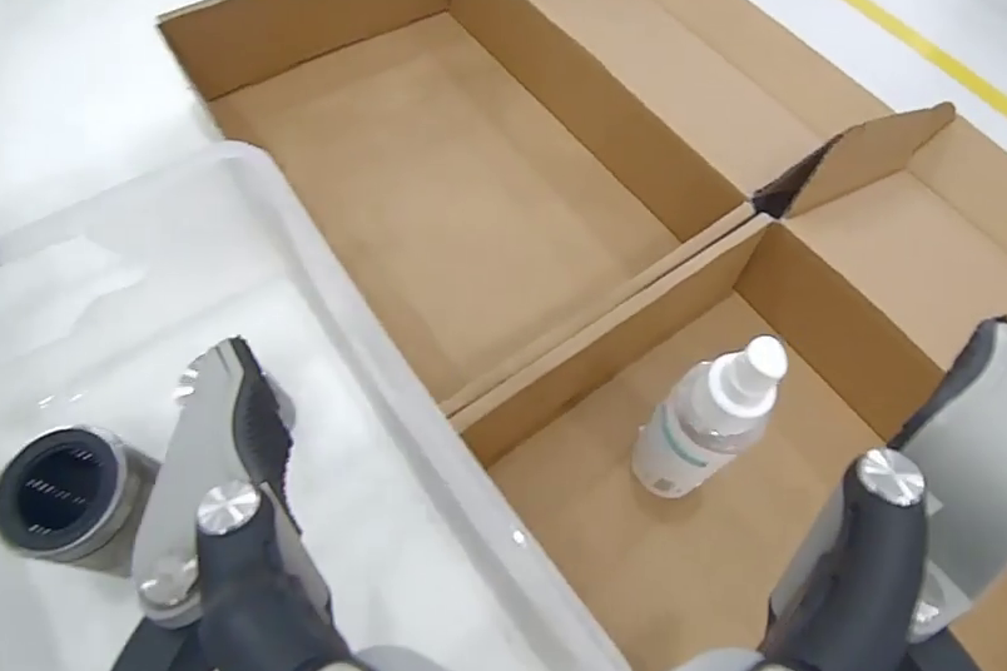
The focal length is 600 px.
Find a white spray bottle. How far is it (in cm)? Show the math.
Pixel: (707, 416)
Opposite edges: (679, 378), (745, 451)
Size in pixels = √((745 − 679)² + (451 − 378)²) = 98 px
True size ≈ 3.9 cm
Depth = focal length × true size ÷ size in pixels = 600 × 3.9 ÷ 98 = 23.9 cm
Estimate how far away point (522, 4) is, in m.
0.41
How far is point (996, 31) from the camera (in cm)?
170.9
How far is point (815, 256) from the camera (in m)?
0.32
